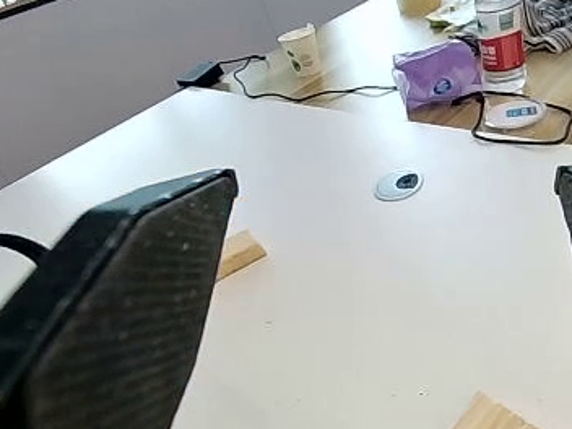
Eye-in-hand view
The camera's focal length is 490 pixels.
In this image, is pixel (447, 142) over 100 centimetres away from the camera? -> No
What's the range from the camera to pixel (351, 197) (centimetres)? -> About 54.6 centimetres
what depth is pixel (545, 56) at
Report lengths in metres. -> About 0.662 metres
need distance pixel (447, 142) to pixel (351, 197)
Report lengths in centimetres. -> About 13.5 centimetres
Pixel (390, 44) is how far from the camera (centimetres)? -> About 92.4 centimetres
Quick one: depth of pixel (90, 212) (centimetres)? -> About 8.1 centimetres
